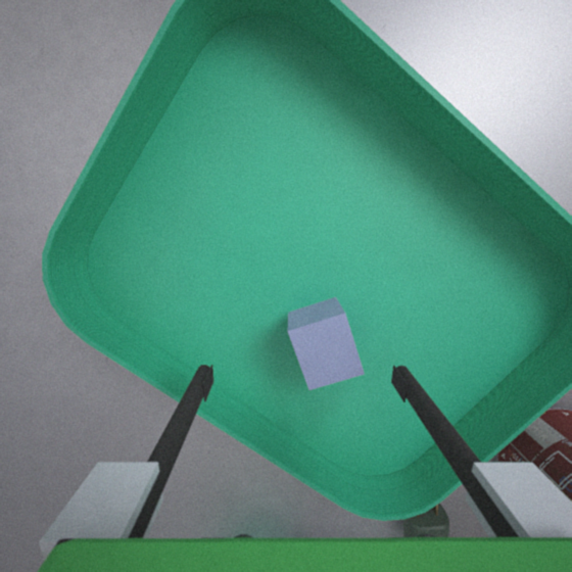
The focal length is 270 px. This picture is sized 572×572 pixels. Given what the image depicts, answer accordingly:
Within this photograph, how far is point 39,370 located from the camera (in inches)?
7.29

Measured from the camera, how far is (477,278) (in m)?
0.162

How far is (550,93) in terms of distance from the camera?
14.3 cm

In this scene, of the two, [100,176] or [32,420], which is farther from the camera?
[32,420]

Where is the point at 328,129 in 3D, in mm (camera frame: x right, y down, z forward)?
(23, -83, 146)

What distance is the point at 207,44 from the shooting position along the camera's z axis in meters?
0.138

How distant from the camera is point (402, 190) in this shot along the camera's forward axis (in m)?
0.152

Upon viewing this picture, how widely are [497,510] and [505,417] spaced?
4.76 inches

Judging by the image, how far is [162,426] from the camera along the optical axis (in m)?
0.193

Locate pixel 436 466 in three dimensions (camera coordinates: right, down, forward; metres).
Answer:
(0.097, 0.116, 0.177)

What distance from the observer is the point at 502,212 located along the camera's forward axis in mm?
154

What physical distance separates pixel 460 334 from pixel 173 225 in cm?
18.5

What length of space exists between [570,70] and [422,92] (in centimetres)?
9.3

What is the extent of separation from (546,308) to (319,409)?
0.153m

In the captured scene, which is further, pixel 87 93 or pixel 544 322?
pixel 544 322

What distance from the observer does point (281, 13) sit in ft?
0.432

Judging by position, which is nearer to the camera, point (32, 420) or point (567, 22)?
point (567, 22)
